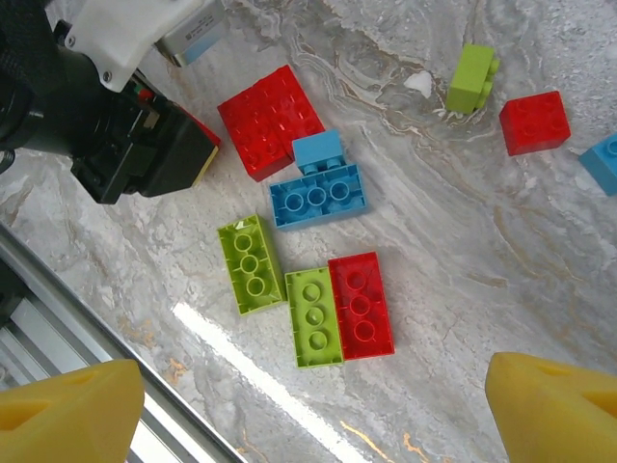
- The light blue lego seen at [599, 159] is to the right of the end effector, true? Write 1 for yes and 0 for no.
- 1
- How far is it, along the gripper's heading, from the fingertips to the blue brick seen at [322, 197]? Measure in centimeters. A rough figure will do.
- around 18 centimeters
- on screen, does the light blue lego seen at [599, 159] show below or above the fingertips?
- above
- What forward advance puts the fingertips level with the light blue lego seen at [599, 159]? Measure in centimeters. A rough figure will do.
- around 15 centimeters
